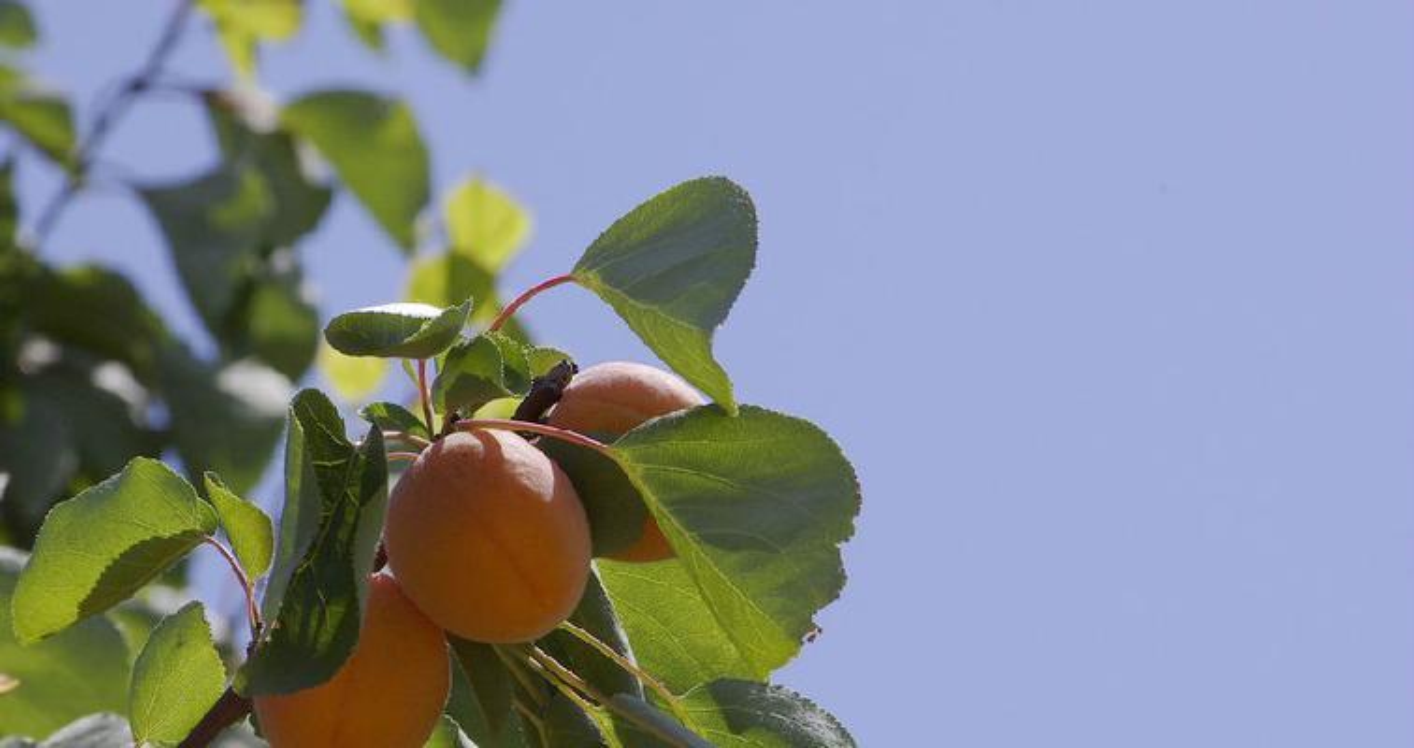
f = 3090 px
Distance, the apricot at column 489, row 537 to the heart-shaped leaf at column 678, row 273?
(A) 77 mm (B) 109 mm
A
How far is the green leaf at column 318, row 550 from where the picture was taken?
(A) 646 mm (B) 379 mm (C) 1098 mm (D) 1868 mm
A
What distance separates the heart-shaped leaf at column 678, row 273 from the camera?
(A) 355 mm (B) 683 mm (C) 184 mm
B
